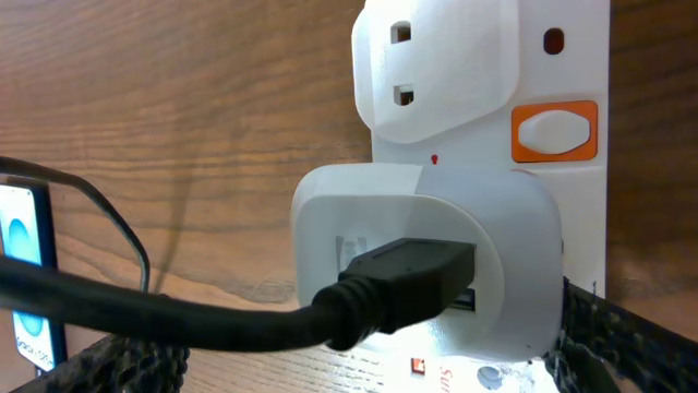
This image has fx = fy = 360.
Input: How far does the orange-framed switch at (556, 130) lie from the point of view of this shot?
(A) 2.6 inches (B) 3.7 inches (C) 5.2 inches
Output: B
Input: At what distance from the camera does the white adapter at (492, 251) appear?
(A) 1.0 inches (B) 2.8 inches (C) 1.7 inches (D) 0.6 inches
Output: B
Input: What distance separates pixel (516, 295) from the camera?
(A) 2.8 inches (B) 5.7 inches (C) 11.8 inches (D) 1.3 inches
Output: A
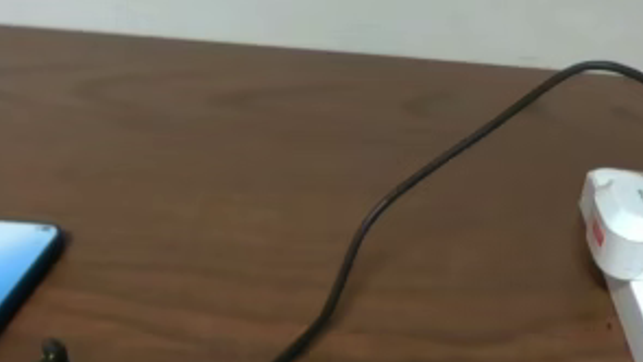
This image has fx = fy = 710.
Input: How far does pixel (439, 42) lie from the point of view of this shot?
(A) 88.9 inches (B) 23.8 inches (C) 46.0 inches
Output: B
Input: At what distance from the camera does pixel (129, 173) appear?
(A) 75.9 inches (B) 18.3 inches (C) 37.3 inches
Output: B
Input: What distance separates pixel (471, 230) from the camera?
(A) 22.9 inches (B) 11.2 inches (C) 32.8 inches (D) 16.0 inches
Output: D
